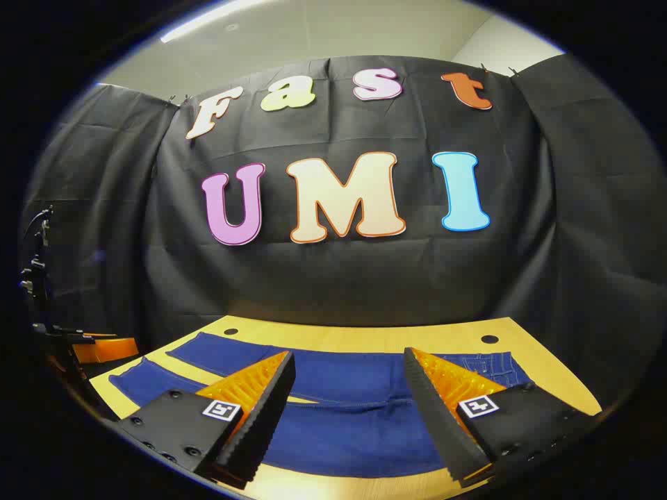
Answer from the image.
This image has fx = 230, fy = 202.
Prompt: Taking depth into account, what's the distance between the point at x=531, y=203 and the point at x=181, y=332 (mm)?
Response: That's roughly 1520 millimeters.

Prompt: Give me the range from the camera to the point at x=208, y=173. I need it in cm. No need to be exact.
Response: Roughly 67 centimeters.

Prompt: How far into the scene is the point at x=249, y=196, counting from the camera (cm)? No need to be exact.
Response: 66 centimeters or so.

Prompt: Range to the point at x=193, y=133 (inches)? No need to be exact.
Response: Roughly 26 inches from the viewpoint.

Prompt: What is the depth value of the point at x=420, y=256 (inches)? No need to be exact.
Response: 25 inches from the camera.

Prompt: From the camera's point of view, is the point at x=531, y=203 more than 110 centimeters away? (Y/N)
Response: N

